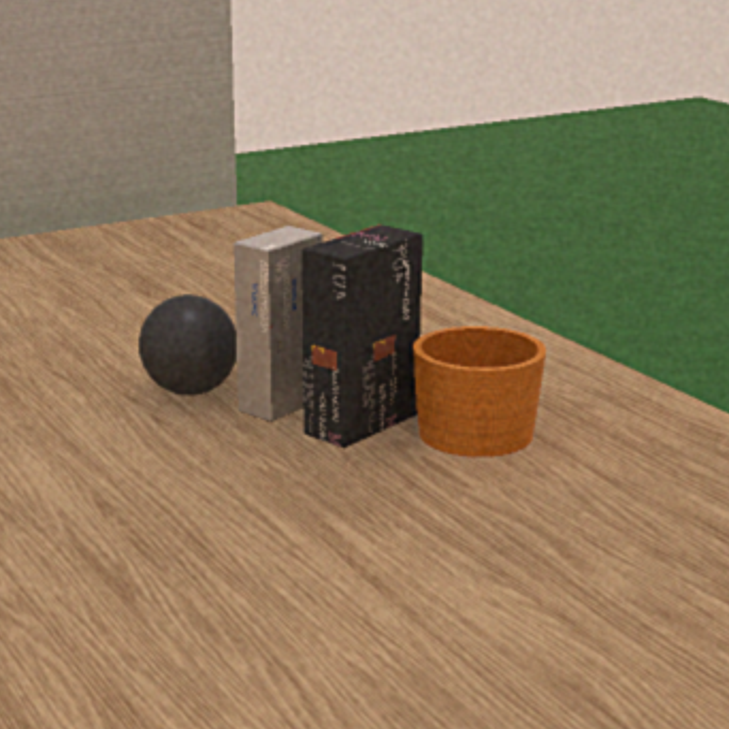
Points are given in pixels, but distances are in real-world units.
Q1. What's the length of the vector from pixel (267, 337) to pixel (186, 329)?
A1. Roughly 50 millimetres.

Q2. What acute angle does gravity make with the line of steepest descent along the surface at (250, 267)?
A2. Roughly 0 deg.

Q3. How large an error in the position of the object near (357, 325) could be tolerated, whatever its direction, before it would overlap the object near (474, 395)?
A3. Roughly 5 millimetres.

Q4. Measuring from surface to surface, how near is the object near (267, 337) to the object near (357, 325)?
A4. Roughly 25 millimetres.

